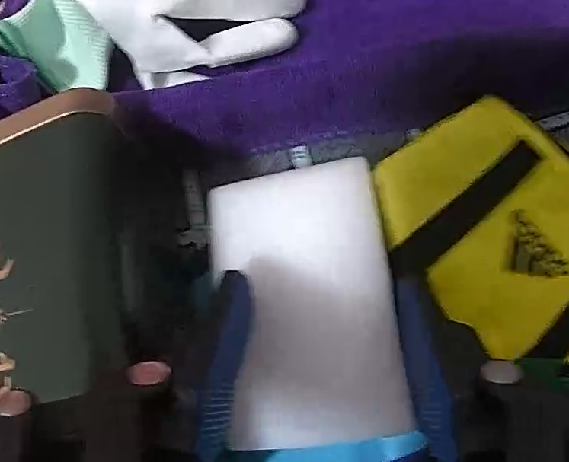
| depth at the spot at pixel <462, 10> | 6.9 in |
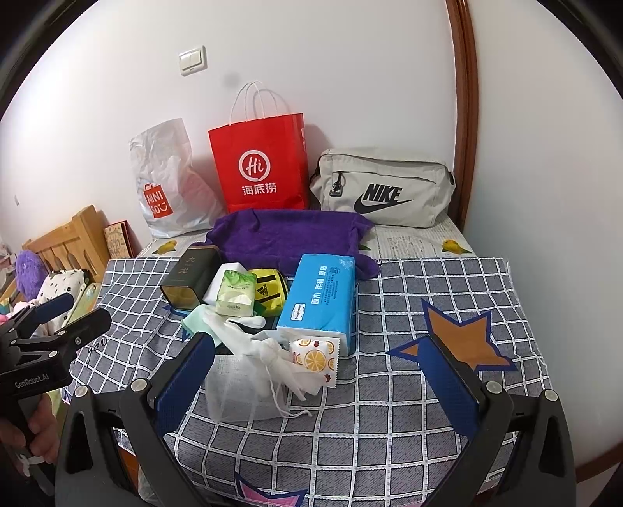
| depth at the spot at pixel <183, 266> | 15.5 in |
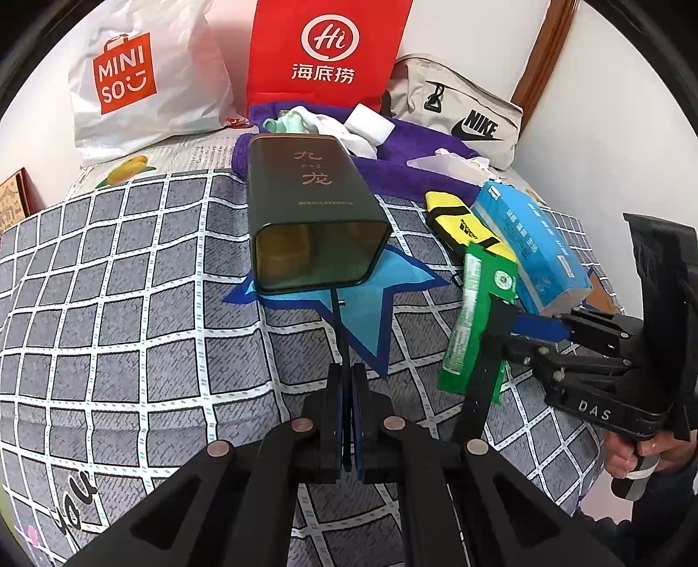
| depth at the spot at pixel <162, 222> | 6.9 in |
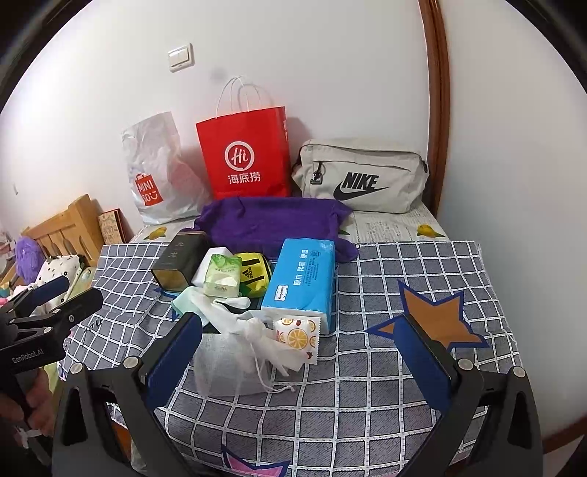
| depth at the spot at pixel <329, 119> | 23.8 in |
